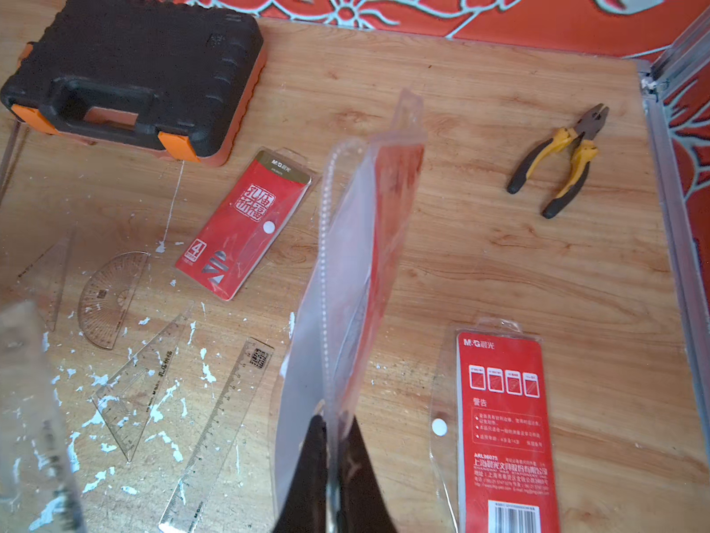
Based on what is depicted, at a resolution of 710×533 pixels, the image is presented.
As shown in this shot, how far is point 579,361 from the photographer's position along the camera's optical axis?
302mm

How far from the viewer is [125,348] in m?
0.285

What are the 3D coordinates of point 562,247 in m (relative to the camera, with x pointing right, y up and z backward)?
(0.222, 0.019, -0.339)

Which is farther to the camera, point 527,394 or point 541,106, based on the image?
point 541,106

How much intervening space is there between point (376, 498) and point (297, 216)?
0.978 feet

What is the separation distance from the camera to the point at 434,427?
0.908 ft

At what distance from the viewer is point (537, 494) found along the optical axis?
261mm

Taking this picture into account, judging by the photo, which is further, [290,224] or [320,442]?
[290,224]

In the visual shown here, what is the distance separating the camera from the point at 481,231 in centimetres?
34.1

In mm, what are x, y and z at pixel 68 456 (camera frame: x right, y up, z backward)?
(-260, -161, -255)

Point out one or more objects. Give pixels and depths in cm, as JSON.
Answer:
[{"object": "straight ruler", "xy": [216, 434], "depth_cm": 26.6}, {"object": "protractor", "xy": [110, 300], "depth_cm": 29.9}]

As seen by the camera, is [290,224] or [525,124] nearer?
[290,224]

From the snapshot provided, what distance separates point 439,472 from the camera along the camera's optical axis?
0.267 m

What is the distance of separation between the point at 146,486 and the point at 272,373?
0.447ft

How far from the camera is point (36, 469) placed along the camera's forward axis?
0.251m

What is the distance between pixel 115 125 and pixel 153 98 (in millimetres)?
71

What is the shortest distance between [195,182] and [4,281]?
0.741 feet

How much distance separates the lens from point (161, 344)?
0.288 m
